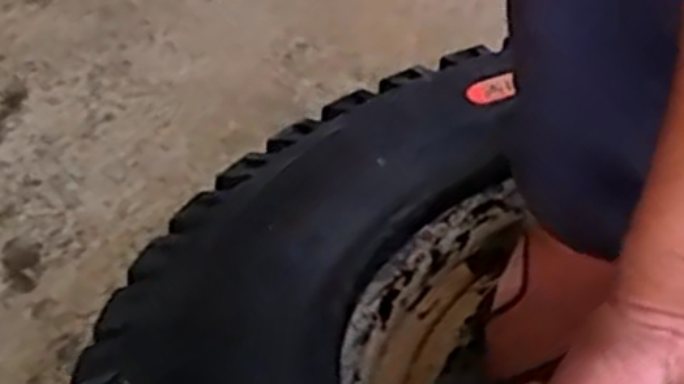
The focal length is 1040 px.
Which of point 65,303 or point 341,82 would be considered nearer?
point 65,303

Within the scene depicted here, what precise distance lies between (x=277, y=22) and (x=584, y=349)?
554 millimetres

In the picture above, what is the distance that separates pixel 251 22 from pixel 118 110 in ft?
0.444

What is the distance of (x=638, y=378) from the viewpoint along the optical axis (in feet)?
1.177

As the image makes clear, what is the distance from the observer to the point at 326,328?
18.70 inches

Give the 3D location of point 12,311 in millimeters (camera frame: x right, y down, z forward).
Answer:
(-217, 79, 688)

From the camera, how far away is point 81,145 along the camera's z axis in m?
0.785

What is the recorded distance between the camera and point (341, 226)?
0.521 m

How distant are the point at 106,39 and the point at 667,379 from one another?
618mm

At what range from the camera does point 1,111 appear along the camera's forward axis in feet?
2.669

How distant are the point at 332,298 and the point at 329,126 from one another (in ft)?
0.457

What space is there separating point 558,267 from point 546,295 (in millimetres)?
14

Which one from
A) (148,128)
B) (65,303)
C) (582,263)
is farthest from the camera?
(148,128)

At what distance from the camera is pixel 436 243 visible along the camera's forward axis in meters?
0.558

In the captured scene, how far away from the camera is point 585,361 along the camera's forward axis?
37.1 cm

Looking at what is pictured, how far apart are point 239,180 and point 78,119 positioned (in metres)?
0.269

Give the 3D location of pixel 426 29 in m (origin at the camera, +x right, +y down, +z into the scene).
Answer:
(0.068, -0.131, 0.844)

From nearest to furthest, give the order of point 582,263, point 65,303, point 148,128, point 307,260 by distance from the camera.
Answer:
point 582,263, point 307,260, point 65,303, point 148,128

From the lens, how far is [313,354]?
1.513 ft

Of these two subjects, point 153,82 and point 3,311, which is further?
point 153,82

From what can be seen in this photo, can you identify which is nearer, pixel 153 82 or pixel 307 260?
pixel 307 260

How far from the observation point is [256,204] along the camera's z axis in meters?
0.539

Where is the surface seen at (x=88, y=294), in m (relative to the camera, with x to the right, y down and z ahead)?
(-0.168, 0.068, 0.693)
